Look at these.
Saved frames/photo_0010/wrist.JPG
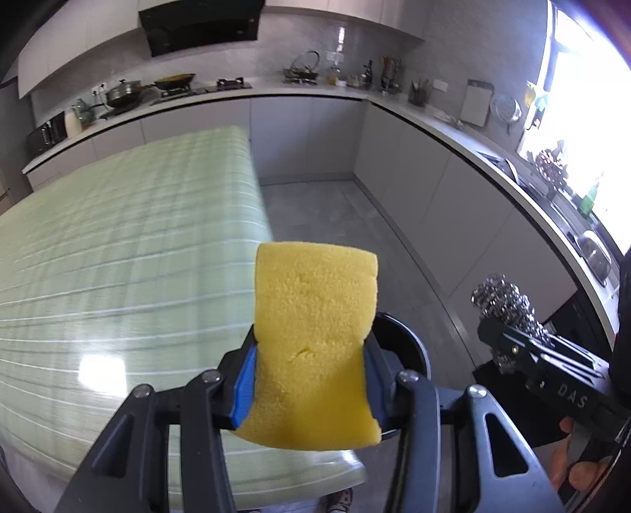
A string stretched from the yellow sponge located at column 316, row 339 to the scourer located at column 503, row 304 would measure 14.2 cm.
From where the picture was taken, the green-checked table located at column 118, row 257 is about 22.4 cm away.
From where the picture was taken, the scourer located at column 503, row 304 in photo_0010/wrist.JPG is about 13.1 cm away.
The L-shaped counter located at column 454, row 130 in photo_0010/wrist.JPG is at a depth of 108.4 cm.
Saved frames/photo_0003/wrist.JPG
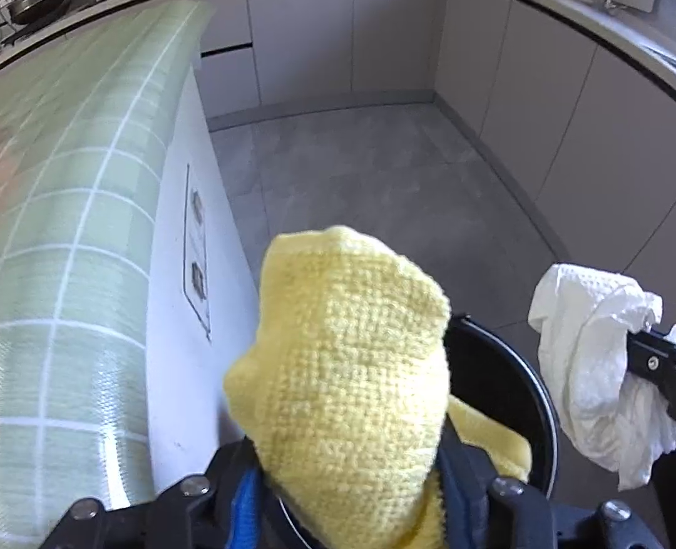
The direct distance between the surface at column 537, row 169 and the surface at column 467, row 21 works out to 70.3 cm.
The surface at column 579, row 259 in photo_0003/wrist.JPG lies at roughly 106.4 cm from the camera.
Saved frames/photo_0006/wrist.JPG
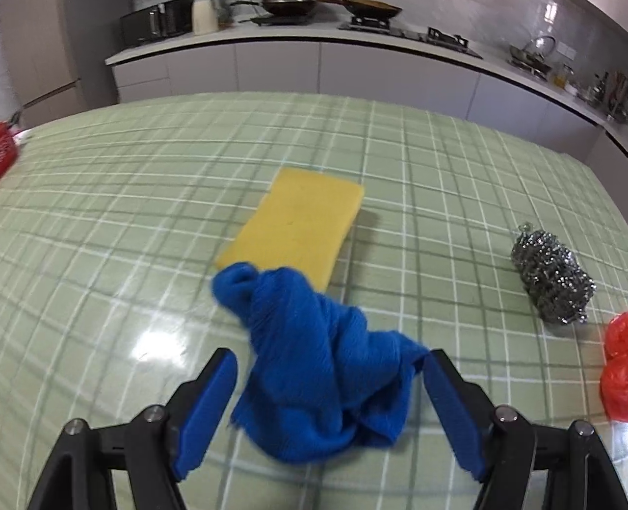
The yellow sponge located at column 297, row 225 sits 17.6 cm from the camera.
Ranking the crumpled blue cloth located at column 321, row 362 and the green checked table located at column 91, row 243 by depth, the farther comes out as the green checked table.
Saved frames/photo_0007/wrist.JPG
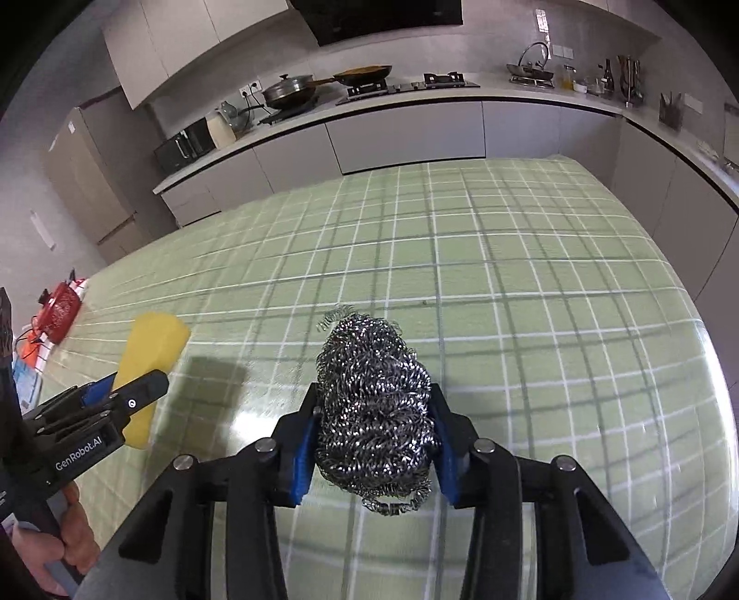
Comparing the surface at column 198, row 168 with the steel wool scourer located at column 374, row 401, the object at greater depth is the surface at column 198, row 168.
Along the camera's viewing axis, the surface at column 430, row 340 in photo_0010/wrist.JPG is 111.1 cm out.
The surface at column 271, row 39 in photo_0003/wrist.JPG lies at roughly 139.5 cm from the camera.
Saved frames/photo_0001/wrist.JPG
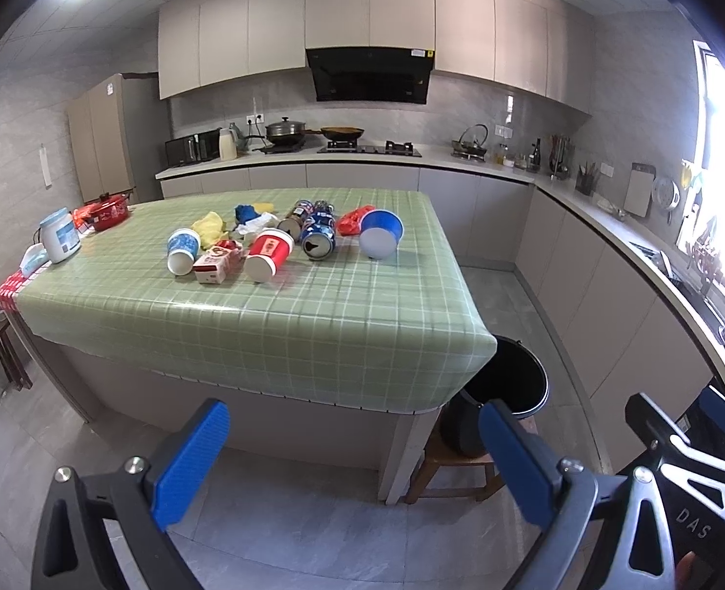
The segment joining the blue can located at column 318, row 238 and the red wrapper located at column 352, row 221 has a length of 12.1 cm.
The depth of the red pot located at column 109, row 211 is 75.7 cm.
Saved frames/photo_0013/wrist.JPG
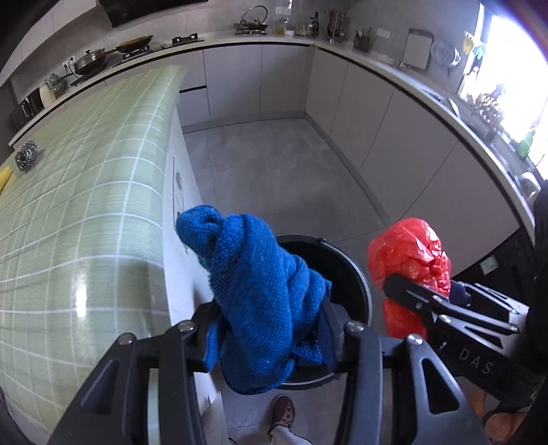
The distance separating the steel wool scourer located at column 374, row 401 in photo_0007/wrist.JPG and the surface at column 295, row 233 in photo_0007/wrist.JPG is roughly 23.8 cm.
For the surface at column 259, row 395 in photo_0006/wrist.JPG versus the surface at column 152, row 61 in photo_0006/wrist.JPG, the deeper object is the surface at column 152, row 61 in photo_0006/wrist.JPG.
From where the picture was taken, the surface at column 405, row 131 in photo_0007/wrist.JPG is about 113.9 cm away.
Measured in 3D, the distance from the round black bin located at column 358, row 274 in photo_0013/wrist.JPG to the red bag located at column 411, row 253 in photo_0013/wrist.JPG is 20.5 cm.
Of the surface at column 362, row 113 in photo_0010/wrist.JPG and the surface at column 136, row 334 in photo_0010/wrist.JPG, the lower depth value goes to the surface at column 136, row 334 in photo_0010/wrist.JPG.
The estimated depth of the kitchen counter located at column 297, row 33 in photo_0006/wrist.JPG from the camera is 111.8 cm.
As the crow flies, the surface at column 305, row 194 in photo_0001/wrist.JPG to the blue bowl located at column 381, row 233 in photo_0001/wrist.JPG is 47.0 cm.
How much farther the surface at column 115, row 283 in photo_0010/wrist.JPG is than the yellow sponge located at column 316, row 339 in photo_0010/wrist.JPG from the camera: 9.6 cm.
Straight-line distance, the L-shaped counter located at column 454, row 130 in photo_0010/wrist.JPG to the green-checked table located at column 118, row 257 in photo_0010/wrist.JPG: 162.6 cm.
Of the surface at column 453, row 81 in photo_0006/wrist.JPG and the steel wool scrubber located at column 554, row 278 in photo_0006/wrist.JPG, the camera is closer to the steel wool scrubber located at column 554, row 278 in photo_0006/wrist.JPG.
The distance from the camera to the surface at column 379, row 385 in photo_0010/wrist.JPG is 7.8 cm.
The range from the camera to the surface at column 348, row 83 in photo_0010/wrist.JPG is 158.0 cm.
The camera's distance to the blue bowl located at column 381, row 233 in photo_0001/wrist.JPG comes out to 50.0 cm.
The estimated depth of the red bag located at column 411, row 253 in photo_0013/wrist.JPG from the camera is 11.9 cm.
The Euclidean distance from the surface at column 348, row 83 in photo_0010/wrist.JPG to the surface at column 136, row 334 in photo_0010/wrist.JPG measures 220.9 cm.
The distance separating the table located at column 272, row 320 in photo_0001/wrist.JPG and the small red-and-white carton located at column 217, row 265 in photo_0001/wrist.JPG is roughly 15.0 cm.
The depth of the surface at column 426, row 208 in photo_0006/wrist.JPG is 22.5 cm.
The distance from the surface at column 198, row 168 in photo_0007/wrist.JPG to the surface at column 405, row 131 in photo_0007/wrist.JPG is 121.7 cm.
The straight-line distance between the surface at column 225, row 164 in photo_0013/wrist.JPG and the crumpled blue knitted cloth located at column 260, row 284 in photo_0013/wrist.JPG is 141.9 cm.
